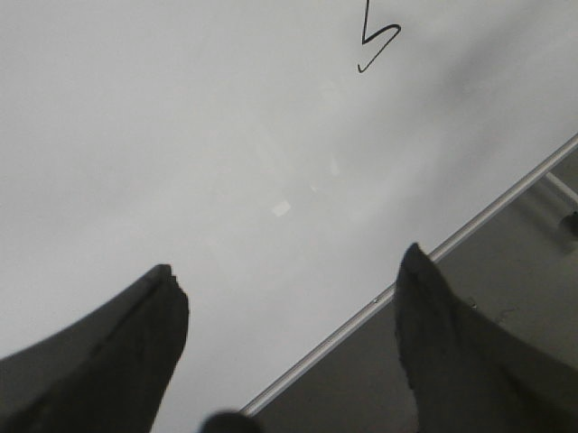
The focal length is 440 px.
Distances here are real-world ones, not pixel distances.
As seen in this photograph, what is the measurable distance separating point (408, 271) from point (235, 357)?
12.64 inches

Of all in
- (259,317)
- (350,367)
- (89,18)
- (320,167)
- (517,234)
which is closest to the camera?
(89,18)

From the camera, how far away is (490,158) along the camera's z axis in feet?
1.465

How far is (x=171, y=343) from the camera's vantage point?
0.107 m

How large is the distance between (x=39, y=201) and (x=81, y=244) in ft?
0.126

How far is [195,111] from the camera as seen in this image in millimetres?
290

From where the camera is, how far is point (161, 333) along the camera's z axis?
4.00 inches

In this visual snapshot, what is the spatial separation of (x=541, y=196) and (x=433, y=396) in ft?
4.257

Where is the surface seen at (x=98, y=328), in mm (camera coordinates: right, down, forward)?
(-35, 24, 81)

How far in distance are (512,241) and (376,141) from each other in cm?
96.5

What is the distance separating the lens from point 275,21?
0.291 m

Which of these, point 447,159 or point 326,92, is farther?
point 447,159

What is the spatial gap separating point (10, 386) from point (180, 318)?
5.1 centimetres

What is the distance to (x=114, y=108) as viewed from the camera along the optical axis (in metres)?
0.266

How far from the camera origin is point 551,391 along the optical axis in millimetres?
64

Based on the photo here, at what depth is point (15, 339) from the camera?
294 mm

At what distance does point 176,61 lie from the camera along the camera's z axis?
272 millimetres

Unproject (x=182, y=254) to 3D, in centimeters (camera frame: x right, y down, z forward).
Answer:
(-7.9, 4.3, 32.8)

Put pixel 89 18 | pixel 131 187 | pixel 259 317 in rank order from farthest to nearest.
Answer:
pixel 259 317, pixel 131 187, pixel 89 18

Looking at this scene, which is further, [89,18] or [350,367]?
[350,367]

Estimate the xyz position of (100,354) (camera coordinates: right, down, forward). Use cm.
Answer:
(-3.2, 2.7, 7.5)

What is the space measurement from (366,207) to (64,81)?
0.832 ft

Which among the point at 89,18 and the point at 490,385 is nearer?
the point at 490,385
